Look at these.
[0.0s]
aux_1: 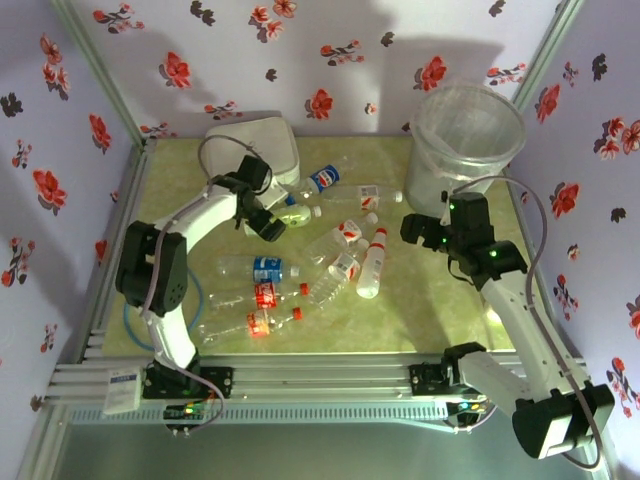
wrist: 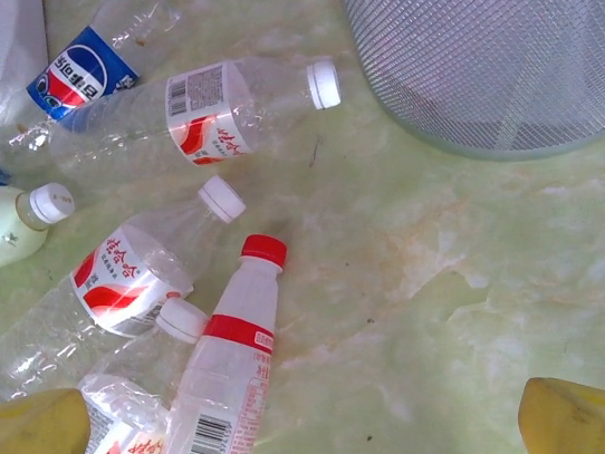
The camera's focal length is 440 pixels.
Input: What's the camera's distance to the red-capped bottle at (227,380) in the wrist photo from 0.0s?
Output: 24.8cm
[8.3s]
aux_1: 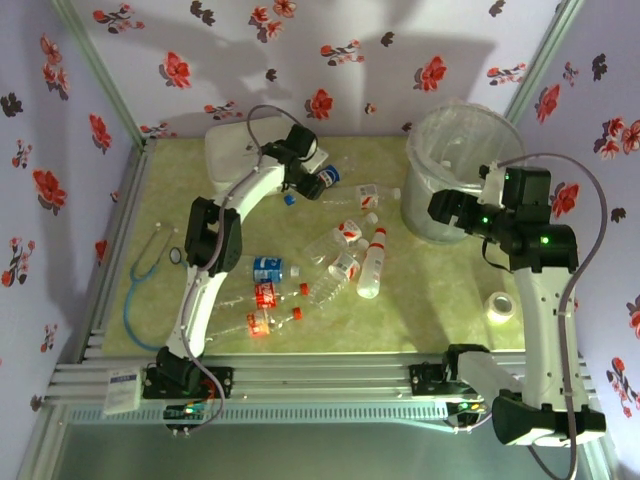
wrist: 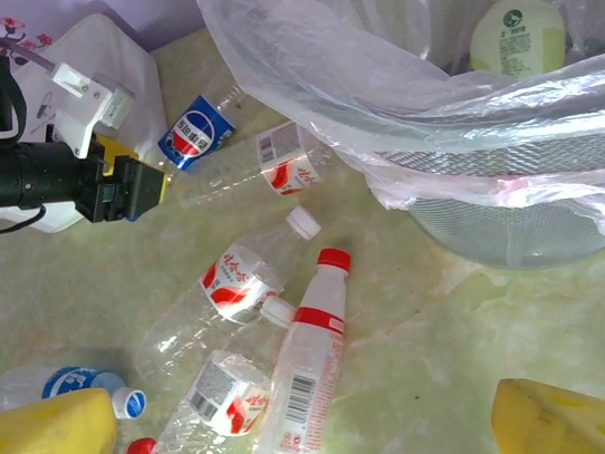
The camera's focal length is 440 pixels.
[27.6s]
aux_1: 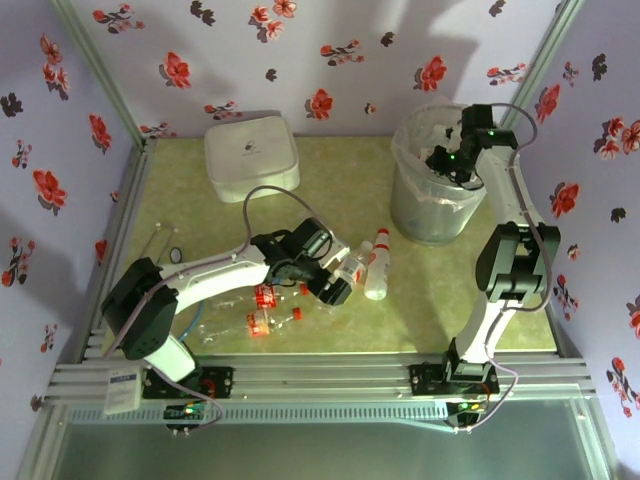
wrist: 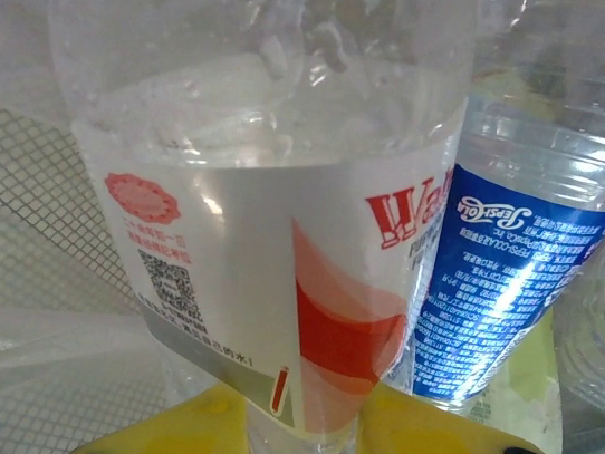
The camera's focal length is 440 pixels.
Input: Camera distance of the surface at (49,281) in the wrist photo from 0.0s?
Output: 36.6cm
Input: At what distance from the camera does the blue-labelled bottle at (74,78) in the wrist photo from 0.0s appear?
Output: 35.7cm
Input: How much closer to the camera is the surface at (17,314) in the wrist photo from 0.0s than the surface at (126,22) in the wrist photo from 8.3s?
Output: 26.5cm
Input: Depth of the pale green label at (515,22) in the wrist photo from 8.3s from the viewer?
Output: 30.6cm
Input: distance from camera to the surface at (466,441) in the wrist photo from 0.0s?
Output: 25.0cm
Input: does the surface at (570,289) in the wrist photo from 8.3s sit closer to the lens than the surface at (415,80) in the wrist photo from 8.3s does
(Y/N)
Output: N
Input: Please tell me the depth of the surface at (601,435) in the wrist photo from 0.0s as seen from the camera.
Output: 7.0cm
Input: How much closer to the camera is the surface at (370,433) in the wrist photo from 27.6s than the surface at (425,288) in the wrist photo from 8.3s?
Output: 31.5cm
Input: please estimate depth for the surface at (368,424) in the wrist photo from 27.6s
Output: 7.1cm
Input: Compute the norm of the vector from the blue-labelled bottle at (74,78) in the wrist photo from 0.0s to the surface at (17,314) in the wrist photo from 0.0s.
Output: 20.6cm
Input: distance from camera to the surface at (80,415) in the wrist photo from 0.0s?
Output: 9.1cm
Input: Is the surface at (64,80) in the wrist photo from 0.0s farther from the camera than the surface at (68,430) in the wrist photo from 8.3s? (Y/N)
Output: Y
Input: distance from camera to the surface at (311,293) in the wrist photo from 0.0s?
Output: 30.2cm
